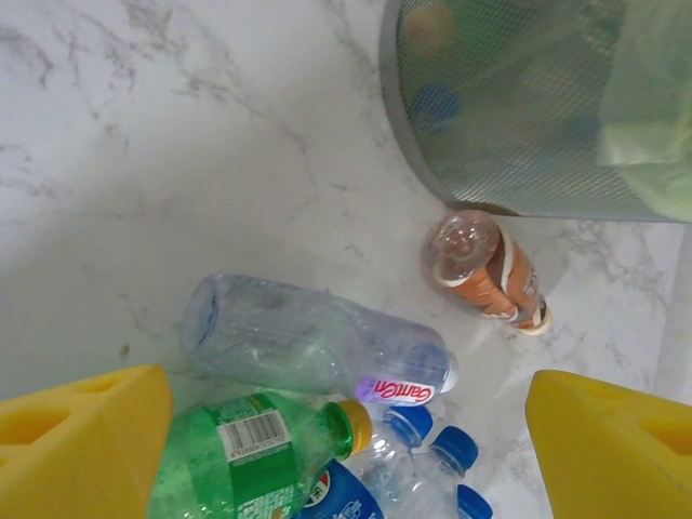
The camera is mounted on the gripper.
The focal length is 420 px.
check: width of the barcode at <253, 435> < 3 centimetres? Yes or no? yes
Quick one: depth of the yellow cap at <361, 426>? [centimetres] approx. 24.0 centimetres
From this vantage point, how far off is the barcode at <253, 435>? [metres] approx. 0.191 metres
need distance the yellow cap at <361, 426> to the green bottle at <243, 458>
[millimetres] approx. 79 millimetres
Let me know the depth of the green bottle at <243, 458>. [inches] approx. 7.2 inches
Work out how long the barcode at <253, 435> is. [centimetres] approx. 3.0 centimetres
